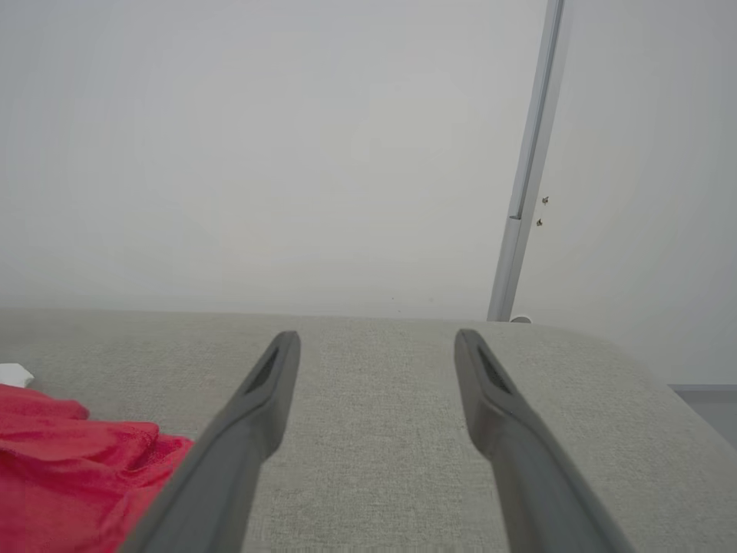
- I need to know which of the surface at (x=540, y=335) and the surface at (x=147, y=434) is farther from the camera.
- Looks like the surface at (x=540, y=335).
- Give me the depth of the surface at (x=401, y=396).
- It's 0.328 metres away.
- dist the surface at (x=147, y=434) to the surface at (x=540, y=335)?
- Approximately 0.415 metres.
- i need the depth for the surface at (x=11, y=342)
- Somewhere near 0.379 metres.
- I'm trying to figure out how much farther back the surface at (x=640, y=116) is than the surface at (x=175, y=412). Any idea?
- About 0.322 metres.
- how far is it the surface at (x=175, y=412) to the surface at (x=288, y=79)
- About 0.429 metres, straight-line.
- Determine whether the surface at (x=288, y=79) is located at a distance greater than 1 metre from the camera.
- no
